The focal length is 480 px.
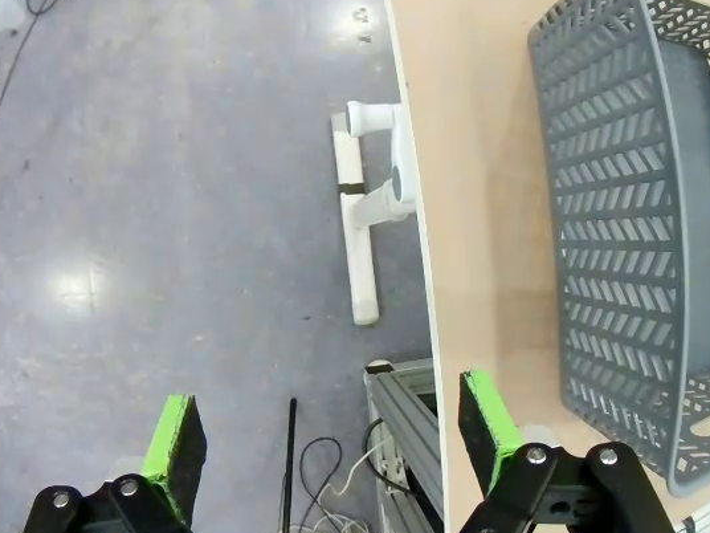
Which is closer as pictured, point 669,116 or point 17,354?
point 669,116

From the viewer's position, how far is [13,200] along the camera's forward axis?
1.034 meters

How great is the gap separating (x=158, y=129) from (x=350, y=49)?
0.527m

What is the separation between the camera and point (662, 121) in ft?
0.580

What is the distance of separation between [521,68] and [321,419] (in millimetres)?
1057

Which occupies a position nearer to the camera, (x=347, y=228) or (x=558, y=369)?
(x=558, y=369)

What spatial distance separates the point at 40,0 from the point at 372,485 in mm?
1660

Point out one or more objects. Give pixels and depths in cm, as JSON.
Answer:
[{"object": "tan table", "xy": [473, 126], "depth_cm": 29.2}]

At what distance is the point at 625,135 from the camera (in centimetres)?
20.8

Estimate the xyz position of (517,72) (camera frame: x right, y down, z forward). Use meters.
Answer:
(0.112, -0.131, 0.295)

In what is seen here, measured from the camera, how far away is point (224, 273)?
1131mm

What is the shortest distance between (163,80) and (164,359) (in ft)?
2.315

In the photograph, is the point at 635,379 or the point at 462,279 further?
the point at 462,279

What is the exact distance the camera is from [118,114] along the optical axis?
3.487 feet

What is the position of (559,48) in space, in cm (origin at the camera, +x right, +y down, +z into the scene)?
(12.7, -13.2, 25.4)

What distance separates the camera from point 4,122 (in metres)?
1.011

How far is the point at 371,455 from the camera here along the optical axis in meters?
1.196

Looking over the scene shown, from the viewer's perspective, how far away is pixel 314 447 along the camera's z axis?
119.1cm
